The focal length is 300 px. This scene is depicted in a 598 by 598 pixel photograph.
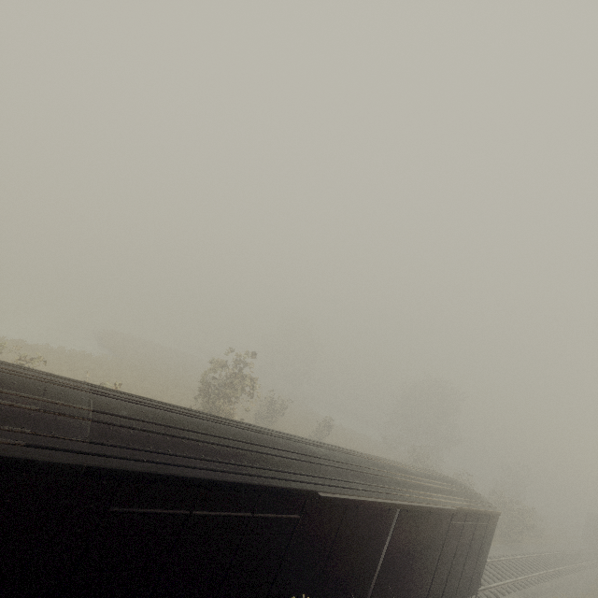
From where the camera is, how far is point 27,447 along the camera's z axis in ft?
12.7

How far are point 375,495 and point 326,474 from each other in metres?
1.67

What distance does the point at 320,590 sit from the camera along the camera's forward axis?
23.6 ft

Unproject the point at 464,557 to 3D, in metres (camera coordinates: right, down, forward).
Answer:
(6.79, 10.58, 12.25)

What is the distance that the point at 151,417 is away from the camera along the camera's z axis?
6.01m

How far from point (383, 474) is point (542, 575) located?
26072 mm

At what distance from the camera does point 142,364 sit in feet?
106

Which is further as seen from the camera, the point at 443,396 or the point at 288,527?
the point at 443,396

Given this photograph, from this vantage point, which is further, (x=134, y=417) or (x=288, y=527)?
(x=288, y=527)

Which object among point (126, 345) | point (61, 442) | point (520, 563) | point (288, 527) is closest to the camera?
point (61, 442)

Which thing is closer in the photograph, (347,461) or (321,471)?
(321,471)

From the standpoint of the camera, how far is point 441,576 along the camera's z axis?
11.1 meters

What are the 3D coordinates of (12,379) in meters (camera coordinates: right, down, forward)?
(-4.73, 1.34, 4.94)

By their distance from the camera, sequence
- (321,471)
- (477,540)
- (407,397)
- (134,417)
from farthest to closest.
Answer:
(407,397), (477,540), (321,471), (134,417)

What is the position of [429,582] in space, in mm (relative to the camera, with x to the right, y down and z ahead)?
(4628, 10070, 10617)

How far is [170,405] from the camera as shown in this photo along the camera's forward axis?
757 centimetres

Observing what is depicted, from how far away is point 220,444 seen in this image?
6309mm

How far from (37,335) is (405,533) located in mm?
34528
